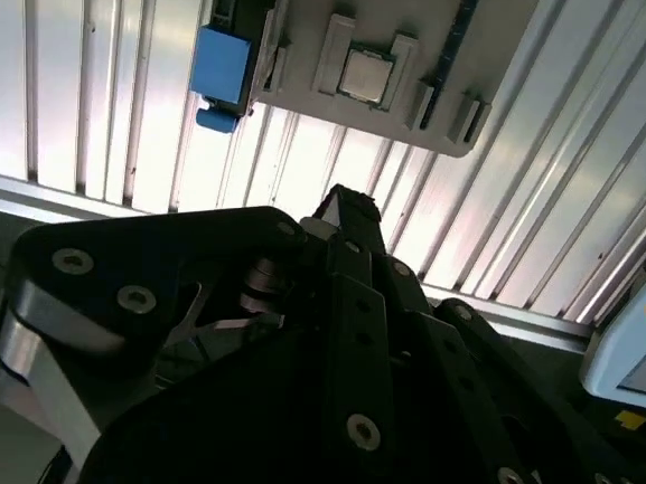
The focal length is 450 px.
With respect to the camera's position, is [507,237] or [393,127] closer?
[393,127]

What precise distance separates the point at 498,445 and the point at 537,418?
0.101 ft

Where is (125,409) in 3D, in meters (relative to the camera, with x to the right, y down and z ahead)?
(-0.031, 0.026, 0.069)

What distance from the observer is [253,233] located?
0.11 meters

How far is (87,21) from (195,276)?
0.31 meters

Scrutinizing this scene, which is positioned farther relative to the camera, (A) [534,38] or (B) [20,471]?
(B) [20,471]

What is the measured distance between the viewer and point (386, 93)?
0.33 m

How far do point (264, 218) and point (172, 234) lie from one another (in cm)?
2.7

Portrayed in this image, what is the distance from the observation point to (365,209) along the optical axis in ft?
0.54

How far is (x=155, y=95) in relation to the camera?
1.124ft

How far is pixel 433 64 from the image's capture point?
0.33m

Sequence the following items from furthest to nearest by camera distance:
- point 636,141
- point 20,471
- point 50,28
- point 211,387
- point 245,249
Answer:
point 20,471 → point 636,141 → point 50,28 → point 245,249 → point 211,387

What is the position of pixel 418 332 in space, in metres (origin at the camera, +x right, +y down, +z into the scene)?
(0.022, 0.021, 0.101)

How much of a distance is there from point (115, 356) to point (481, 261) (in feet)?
1.31

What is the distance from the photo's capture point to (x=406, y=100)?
33.7cm

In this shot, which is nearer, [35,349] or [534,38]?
[35,349]

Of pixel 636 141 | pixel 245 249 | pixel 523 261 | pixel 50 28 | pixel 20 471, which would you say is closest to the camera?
pixel 245 249

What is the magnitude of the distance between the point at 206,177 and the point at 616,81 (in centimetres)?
33.6

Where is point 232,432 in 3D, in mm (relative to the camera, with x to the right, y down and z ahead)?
(-13, 28, 66)

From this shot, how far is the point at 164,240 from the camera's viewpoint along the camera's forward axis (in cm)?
9.1

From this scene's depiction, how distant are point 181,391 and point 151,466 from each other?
0.53 inches

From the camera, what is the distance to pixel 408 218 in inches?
15.81

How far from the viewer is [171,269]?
0.09 metres
